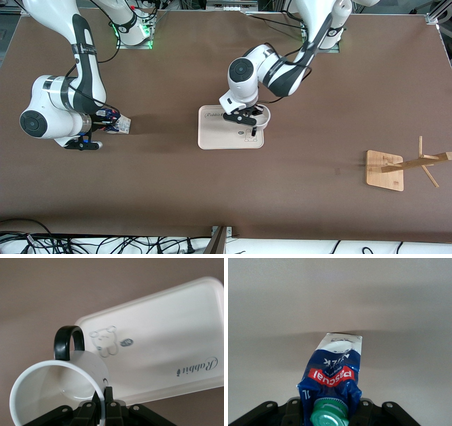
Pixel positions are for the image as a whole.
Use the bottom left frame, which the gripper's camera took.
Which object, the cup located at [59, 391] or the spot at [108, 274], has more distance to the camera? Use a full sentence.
Between the cup located at [59, 391] and the spot at [108, 274], the one lying at greater depth is the spot at [108, 274].
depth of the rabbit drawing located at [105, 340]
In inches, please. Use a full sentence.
The camera sees the rabbit drawing located at [105, 340] at a depth of 11.8 in.
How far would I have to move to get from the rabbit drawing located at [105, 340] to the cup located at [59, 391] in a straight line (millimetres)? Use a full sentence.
Going straight from the rabbit drawing located at [105, 340] to the cup located at [59, 391] covers 143 mm.
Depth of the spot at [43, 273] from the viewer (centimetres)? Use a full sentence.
The camera is separated from the spot at [43, 273] by 29.3 cm.
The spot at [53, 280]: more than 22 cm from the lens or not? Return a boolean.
True
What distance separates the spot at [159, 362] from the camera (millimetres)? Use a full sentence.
The distance between the lens and the spot at [159, 362] is 294 mm.
